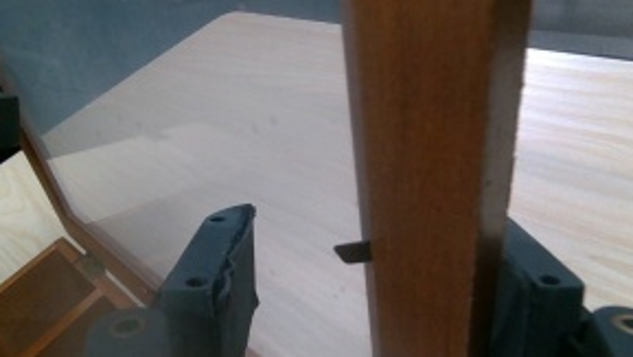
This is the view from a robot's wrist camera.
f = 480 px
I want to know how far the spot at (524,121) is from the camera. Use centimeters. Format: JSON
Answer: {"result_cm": 32.7}
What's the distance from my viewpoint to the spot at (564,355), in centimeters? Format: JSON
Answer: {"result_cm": 6.9}
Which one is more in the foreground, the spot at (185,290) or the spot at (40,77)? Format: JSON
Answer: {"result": "spot at (185,290)"}
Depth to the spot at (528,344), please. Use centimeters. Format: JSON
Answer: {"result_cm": 7.0}
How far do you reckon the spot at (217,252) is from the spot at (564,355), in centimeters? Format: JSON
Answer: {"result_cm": 5.5}
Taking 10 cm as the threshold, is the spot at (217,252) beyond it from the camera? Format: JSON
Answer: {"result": false}
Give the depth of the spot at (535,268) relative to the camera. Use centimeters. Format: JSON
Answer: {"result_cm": 7.3}
